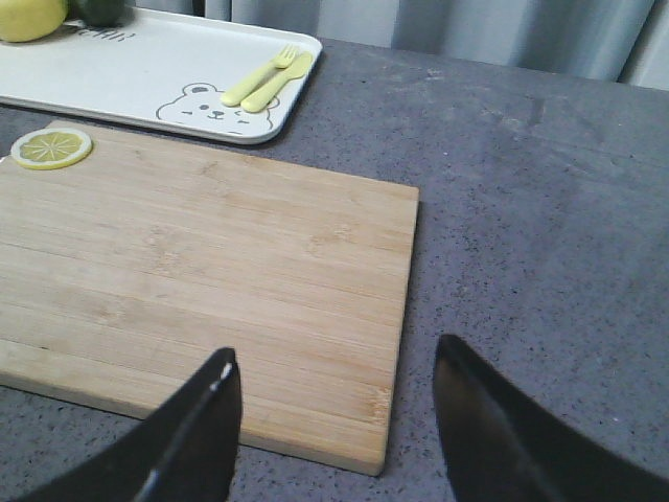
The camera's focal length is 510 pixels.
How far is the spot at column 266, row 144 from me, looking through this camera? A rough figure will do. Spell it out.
Nineteen inches.
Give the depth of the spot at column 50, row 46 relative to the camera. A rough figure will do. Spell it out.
Twenty-three inches.
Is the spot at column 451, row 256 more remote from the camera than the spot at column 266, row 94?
No.
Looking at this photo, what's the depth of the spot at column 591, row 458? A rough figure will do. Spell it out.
Three inches.
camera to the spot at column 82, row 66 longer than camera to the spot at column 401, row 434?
Yes.
